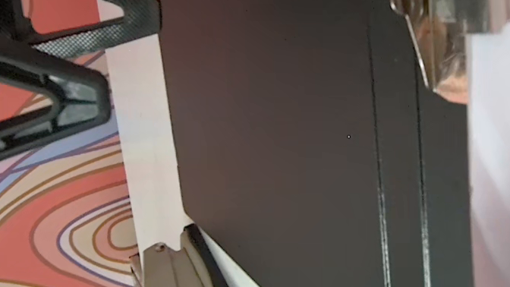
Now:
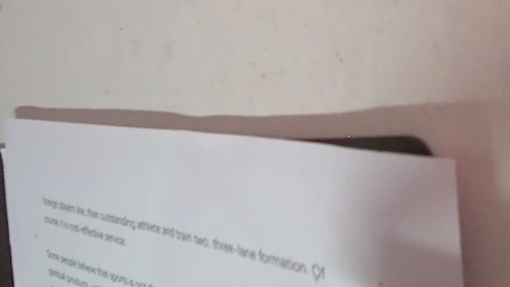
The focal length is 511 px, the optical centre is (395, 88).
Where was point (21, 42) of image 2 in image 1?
out of view
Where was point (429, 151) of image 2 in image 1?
out of view
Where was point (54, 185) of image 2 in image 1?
out of view
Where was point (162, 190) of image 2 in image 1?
out of view
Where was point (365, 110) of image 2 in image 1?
out of view
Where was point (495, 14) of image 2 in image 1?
out of view
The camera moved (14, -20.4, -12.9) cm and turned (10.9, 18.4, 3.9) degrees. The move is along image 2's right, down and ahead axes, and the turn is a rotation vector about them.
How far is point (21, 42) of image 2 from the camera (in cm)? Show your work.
Match in image 1: out of view, so can't triangulate
Estimated depth ≈ 20.2 cm
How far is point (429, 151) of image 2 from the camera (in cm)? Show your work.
Match in image 1: out of view, so can't triangulate
Estimated depth ≈ 10.4 cm
